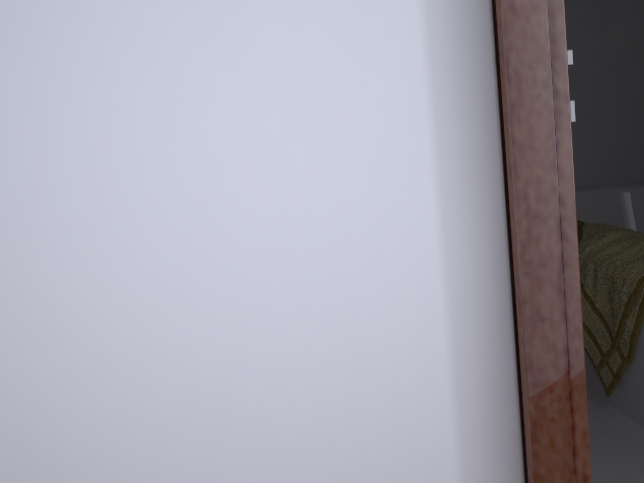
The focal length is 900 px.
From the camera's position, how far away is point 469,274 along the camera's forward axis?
1.13 m

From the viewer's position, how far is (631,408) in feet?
8.65

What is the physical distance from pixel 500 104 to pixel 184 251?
0.46 m

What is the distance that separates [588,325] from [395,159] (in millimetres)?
1831

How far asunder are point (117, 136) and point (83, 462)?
0.38 m

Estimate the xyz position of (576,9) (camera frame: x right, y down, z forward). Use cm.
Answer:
(111, -101, 385)

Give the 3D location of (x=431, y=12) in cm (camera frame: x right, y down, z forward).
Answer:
(13, -27, 106)

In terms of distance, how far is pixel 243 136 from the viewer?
1.05m

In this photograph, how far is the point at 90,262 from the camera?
3.40ft

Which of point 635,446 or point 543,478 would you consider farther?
point 635,446

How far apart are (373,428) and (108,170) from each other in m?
0.45

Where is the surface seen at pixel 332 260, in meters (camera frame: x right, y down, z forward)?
(0.01, 0.02, 1.09)

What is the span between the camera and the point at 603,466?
94.3 inches

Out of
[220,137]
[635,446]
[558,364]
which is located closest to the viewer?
[220,137]

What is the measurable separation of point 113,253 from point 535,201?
0.50m

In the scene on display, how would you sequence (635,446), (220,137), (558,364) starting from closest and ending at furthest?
(220,137), (558,364), (635,446)

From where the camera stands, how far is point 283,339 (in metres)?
1.10

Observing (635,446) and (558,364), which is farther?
(635,446)

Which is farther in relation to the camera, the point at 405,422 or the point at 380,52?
the point at 405,422

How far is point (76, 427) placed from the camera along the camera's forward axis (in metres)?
1.07

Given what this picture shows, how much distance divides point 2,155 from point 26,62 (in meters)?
0.11

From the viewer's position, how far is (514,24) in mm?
1028

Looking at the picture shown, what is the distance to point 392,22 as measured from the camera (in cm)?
106
